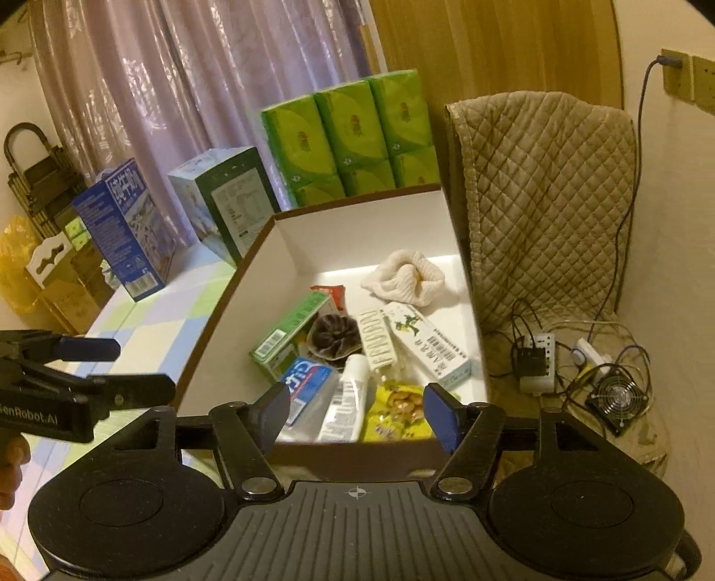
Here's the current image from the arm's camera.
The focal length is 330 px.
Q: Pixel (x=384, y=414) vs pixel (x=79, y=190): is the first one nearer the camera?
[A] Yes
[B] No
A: A
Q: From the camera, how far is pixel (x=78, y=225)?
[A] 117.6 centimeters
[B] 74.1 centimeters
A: A
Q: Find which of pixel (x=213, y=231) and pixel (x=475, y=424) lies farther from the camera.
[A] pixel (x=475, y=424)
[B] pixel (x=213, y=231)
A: B
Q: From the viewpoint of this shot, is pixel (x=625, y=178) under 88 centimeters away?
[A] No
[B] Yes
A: B
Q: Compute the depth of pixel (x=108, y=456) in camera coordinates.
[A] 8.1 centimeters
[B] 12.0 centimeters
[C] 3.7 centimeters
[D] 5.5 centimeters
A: D
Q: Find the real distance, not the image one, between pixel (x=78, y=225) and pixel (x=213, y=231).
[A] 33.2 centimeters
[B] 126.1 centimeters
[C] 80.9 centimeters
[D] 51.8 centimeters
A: B
